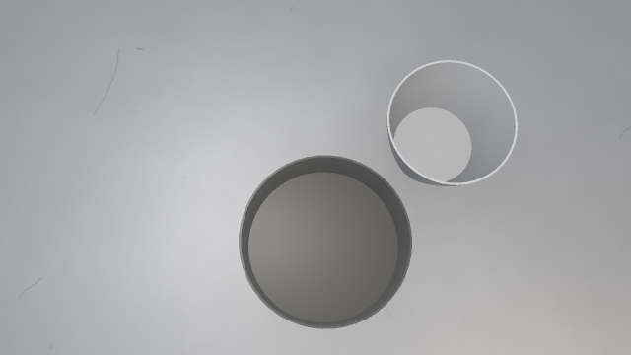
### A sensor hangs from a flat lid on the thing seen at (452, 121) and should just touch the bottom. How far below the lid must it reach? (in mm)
41

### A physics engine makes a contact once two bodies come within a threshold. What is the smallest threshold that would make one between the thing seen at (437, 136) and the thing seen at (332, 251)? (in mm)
11

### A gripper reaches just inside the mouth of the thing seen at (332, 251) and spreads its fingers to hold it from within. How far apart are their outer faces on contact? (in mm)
80

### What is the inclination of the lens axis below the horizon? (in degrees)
78

